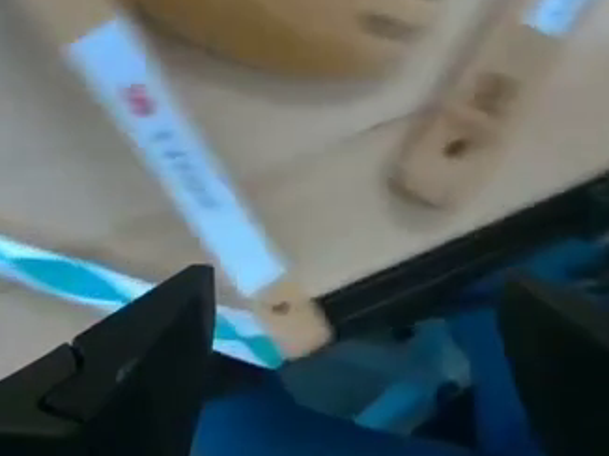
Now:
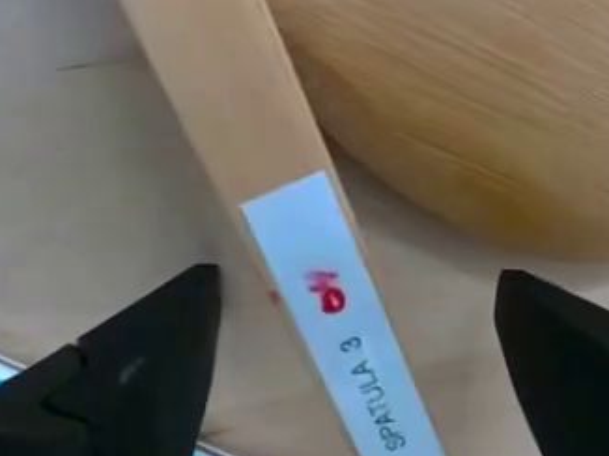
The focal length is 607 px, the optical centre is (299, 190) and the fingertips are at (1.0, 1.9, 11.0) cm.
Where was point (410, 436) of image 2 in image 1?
[218, 200]
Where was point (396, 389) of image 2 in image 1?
[205, 166]
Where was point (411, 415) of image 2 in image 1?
[220, 183]
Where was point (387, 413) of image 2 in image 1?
[199, 184]
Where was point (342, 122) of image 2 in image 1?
out of view
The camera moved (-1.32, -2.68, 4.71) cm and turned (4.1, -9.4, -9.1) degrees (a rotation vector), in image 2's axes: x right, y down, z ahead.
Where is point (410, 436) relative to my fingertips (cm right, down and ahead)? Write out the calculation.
In image 1: (218, 200)
Lens distortion: small
Corrected for the turn = (218, 200) rotated by (-4.1, 9.4, 9.1) degrees = (314, 238)
Parallax in y = 238 − 436 = -198 px
Pixels from centre = 238 − 190 = 48 px
Depth = (focal length × move down − pixels from centre × move ahead) ÷ parallax = (607 × (-2.68) − 48 × 4.71) ÷ (-198) = (-1626.76 − 226.08) ÷ (-198) = -1852.84 ÷ (-198) = 9.4 cm
Right of the camera = (x − centre x) × depth ÷ focal length = (410 − 299) × 9.4 ÷ 607 = 1.7 cm
Down from the camera = (y − centre y) × depth ÷ focal length = (436 − 190) × 9.4 ÷ 607 = 3.8 cm
From the fingertips = (right, down, depth) − fingertips = (1.7, 3.8, 9.4) − (1.0, 1.9, 11.0) = (0.7, 1.9, -1.6) cm
Between the fingers? maybe
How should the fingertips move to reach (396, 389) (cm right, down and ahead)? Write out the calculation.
In image 1: (205, 166)
Lens distortion: small
Corrected for the turn = (205, 166) rotated by (-4.1, 9.4, 9.1) degrees = (306, 203)
Parallax in y = 203 − 389 = -186 px
Pixels from centre = 203 − 190 = 13 px
Depth = (focal length × move down − pixels from centre × move ahead) ÷ parallax = (607 × (-2.68) − 13 × 4.71) ÷ (-186) = (-1626.76 − 61.23) ÷ (-186) = -1687.99 ÷ (-186) = 9.1 cm
Right of the camera = (x − centre x) × depth ÷ focal length = (396 − 299) × 9.1 ÷ 607 = 1.5 cm
Down from the camera = (y − centre y) × depth ÷ focal length = (389 − 190) × 9.1 ÷ 607 = 3.0 cm
From the fingertips = (right, down, depth) − fingertips = (1.5, 3.0, 9.1) − (1.0, 1.9, 11.0) = (0.5, 1.1, -1.9) cm
Between the fingers? yes
